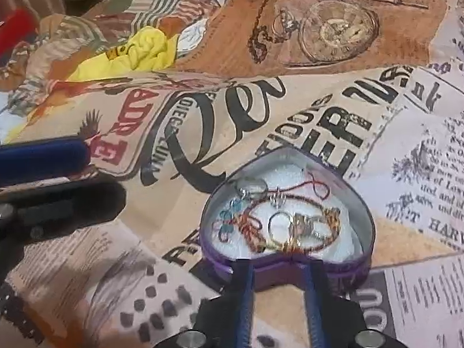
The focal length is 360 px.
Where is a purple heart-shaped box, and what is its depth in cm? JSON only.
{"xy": [360, 229], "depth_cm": 20.4}
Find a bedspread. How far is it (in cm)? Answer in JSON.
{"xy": [458, 126], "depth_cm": 28.6}
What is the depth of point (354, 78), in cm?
34.0
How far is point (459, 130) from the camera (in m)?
0.28
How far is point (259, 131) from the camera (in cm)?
30.9
